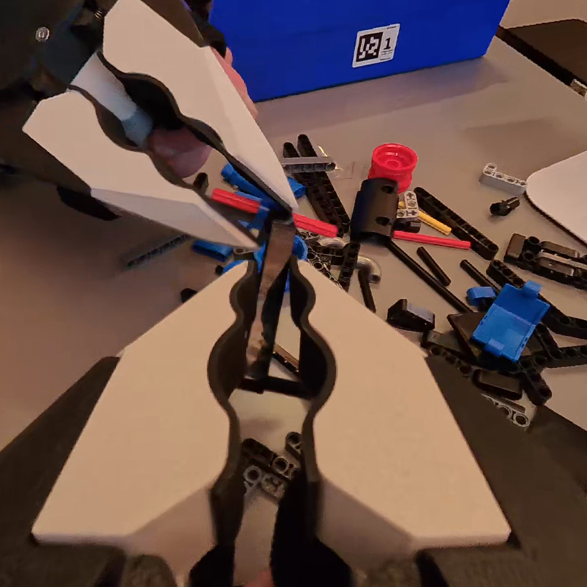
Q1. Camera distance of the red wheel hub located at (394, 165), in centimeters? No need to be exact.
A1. 34 centimeters.

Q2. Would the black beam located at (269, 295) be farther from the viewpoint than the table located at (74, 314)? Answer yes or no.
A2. No.

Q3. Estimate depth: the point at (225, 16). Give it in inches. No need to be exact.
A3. 13 inches.

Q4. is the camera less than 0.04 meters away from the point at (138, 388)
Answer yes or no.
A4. No.

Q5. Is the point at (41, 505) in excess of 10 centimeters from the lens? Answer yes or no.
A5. No.

